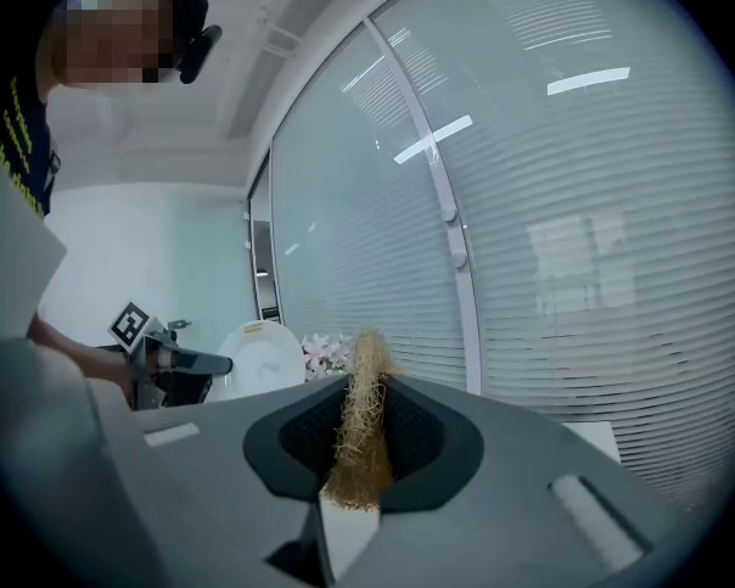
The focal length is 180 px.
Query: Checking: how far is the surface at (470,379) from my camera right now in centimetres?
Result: 35.4 centimeters
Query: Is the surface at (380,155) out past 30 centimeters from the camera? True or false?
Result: True
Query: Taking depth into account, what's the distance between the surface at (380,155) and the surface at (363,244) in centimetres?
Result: 27.9 centimeters
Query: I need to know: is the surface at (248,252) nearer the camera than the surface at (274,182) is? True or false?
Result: False
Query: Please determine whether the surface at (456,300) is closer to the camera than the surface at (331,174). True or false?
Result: True
